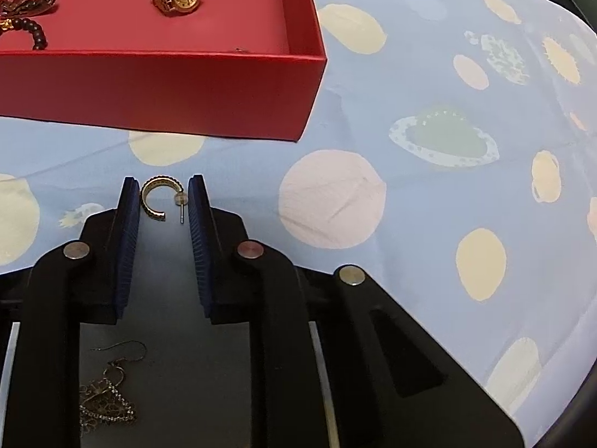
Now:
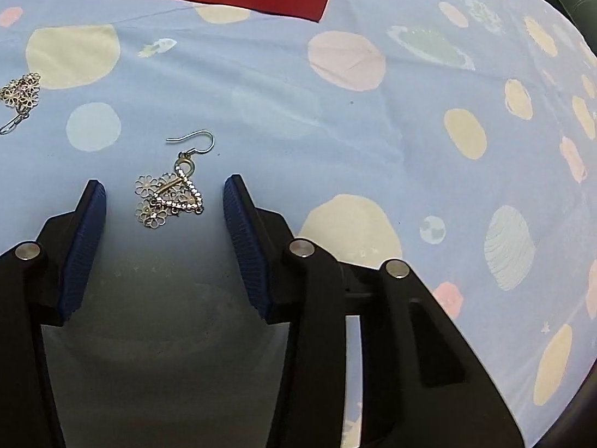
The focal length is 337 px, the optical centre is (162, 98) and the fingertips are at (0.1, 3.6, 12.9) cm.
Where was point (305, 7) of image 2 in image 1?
[278, 127]
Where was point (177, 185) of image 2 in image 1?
[106, 395]
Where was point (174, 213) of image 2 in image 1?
[104, 424]
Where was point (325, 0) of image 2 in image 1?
[307, 114]
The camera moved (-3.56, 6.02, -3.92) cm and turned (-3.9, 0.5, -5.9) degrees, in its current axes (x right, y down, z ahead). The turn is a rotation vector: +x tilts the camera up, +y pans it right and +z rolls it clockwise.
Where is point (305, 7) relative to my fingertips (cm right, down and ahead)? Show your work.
Match in image 1: (278, 127)
Lens distortion: too large to triangulate
Depth by eye ≈ 17.3 cm
Right of the camera ≈ 8.1 cm
Down from the camera ≈ -5.2 cm
From the fingertips = (right, down, depth) - fingertips = (8.1, -5.2, 17.3) - (0.1, 3.6, 12.9) = (8.0, -8.8, 4.4) cm
Between the fingers? no
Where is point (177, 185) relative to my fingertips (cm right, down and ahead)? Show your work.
Match in image 1: (106, 395)
Lens distortion: too large to triangulate
Depth by eye ≈ 12.7 cm
Right of the camera = (x - centre x) × depth / focal length = (177 - 162) × 12.7 / 337 = 0.6 cm
Down from the camera = (y - centre y) × depth / focal length = (185 - 98) × 12.7 / 337 = 3.3 cm
From the fingertips = (right, down, depth) - fingertips = (0.6, 3.3, 12.7) - (0.1, 3.6, 12.9) = (0.5, -0.3, -0.2) cm
Between the fingers? yes
